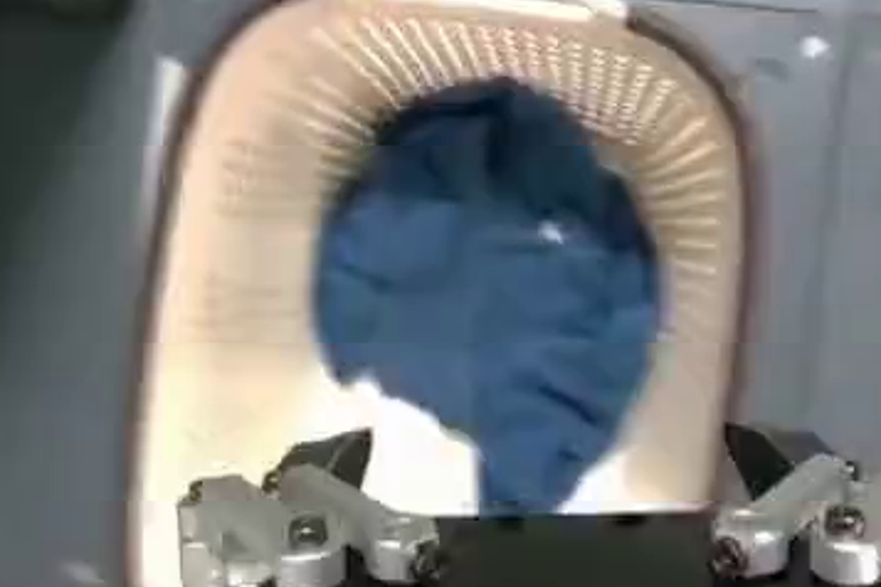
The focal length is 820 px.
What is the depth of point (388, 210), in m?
0.447
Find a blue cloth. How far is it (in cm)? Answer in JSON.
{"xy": [487, 257], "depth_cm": 44.6}
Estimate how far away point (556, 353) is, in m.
0.446
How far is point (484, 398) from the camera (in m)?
0.455
